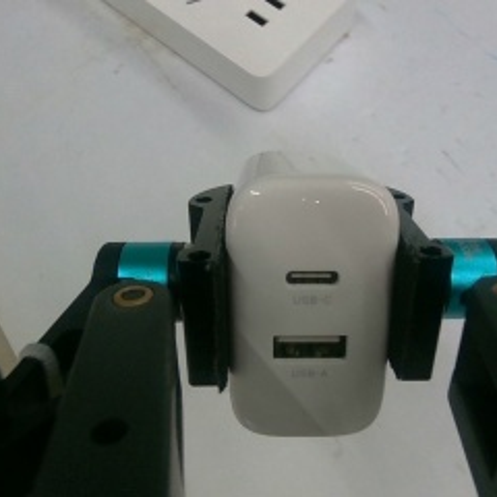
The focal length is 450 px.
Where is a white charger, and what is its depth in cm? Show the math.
Pixel: (311, 237)
Edge pixels: (232, 294), (390, 294)
Size in pixels = 390 - 232 = 158 px
Real size ≈ 3.3 cm
Distance from the camera = focal length · real size / size in pixels = 450 · 3.3 / 158 = 9.4 cm
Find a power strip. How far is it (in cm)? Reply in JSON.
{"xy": [255, 42], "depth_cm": 23.0}
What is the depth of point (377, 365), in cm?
9.9
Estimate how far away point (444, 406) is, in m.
0.202
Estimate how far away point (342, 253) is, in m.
0.091
